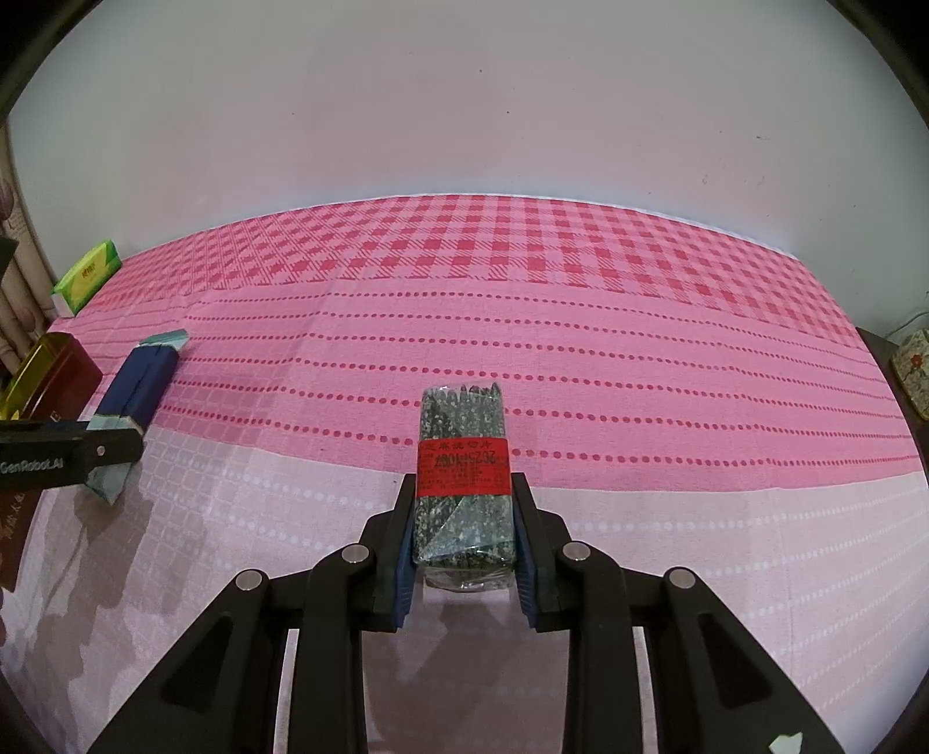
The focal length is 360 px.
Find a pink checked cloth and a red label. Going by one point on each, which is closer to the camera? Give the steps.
Pink checked cloth: pixel (698, 406), depth ≈ 14.7 cm
Red label: pixel (463, 464), depth ≈ 9.7 cm
Depths: 9.7 < 14.7
Closer: red label
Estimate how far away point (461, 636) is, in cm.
9.6
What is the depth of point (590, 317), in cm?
18.9
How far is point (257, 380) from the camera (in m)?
0.172
